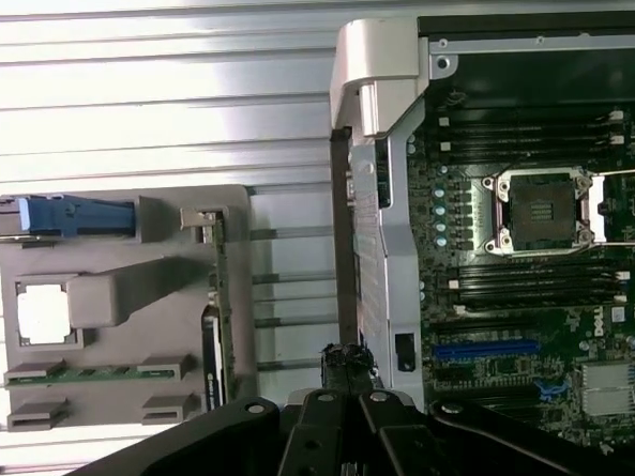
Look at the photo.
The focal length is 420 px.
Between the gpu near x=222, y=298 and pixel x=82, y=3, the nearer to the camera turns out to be the gpu near x=222, y=298.
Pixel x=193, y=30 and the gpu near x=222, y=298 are 24.1 centimetres apart.
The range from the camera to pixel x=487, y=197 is 35.9 centimetres.
